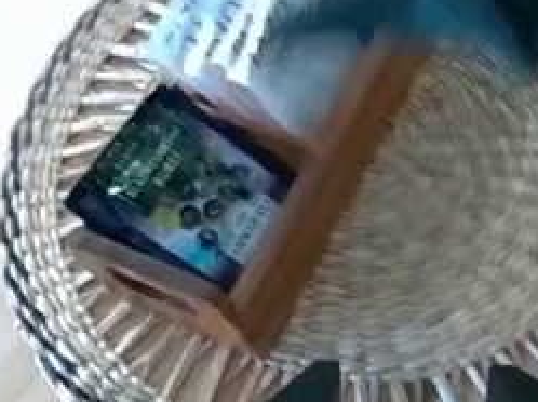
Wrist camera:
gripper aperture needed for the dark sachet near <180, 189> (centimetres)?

7.3

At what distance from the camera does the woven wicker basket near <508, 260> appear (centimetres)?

31.9

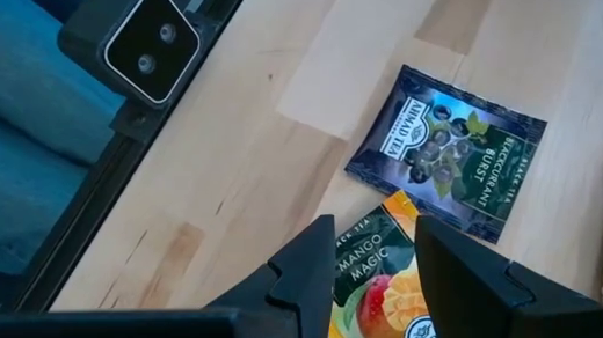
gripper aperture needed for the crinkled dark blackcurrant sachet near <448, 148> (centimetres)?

7.4

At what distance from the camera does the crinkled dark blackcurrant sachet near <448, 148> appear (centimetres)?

17.9

